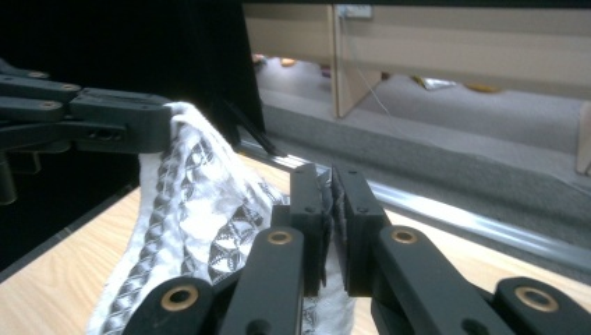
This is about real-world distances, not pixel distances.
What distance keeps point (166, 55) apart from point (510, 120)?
175.9cm

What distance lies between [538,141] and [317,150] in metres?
1.088

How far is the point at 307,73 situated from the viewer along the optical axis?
7.849 feet

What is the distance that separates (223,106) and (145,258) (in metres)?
1.520

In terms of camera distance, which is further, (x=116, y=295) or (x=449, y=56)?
(x=449, y=56)

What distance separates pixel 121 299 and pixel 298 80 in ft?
7.624

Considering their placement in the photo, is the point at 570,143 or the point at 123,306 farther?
the point at 570,143

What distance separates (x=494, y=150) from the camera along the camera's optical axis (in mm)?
1463

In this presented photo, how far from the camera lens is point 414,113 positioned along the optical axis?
1780 mm

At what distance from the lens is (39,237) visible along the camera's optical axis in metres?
1.109

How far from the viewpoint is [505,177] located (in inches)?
51.81

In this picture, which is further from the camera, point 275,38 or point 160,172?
point 275,38

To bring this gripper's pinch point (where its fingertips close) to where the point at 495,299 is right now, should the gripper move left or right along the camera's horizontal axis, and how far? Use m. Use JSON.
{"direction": "right", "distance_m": 0.028}

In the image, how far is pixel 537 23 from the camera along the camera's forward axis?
3.568ft

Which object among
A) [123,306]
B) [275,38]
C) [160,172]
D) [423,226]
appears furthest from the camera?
[275,38]

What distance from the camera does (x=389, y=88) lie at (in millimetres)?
2048

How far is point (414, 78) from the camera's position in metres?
2.104

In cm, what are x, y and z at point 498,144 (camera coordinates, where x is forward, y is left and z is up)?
(148.8, -100.5, 11.3)

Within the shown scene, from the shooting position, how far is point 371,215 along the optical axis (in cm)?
7.3

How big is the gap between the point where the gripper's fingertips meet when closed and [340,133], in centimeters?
164.7

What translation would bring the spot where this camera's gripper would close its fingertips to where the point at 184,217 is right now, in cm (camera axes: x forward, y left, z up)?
(2.1, 5.7, -1.5)

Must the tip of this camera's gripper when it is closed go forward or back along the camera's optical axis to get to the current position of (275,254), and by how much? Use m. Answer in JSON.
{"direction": "back", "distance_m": 0.051}

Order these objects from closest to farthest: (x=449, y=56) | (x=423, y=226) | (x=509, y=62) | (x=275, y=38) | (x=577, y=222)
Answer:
1. (x=423, y=226)
2. (x=577, y=222)
3. (x=509, y=62)
4. (x=449, y=56)
5. (x=275, y=38)

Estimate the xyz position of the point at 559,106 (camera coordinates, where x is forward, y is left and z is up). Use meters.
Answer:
(1.665, -1.465, 0.335)

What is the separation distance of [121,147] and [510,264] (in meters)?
0.437

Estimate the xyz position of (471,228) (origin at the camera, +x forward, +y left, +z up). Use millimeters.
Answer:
(1144, -671, -231)

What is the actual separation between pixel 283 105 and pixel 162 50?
937 mm
